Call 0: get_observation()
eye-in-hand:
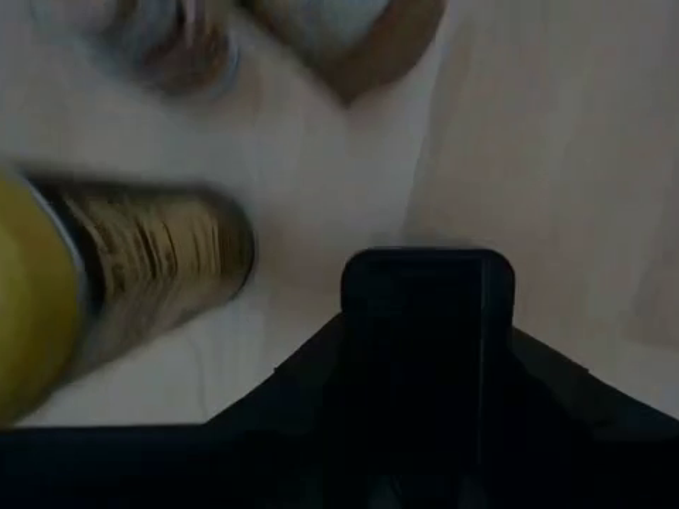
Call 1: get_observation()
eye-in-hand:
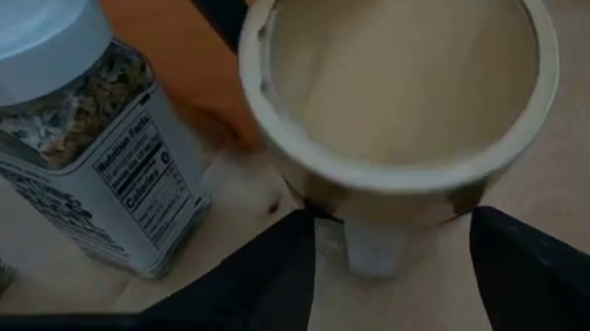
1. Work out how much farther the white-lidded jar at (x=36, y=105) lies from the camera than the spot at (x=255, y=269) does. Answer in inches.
1.6 inches
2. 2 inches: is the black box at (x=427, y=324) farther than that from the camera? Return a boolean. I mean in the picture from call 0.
True
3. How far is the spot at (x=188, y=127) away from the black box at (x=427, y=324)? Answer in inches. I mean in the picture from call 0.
5.4 inches
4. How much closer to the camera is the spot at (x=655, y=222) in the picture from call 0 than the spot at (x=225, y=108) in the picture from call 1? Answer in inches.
2.4 inches
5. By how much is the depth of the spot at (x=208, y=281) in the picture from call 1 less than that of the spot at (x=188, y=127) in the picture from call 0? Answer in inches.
4.4 inches
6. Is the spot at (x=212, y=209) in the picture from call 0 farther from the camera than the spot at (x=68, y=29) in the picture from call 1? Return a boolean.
True
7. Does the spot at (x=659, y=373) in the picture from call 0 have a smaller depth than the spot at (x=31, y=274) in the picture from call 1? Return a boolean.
True
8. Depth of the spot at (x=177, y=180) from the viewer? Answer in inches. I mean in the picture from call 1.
6.6 inches
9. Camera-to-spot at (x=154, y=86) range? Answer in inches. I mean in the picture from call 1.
5.6 inches
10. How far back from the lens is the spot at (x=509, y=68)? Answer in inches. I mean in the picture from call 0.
6.4 inches
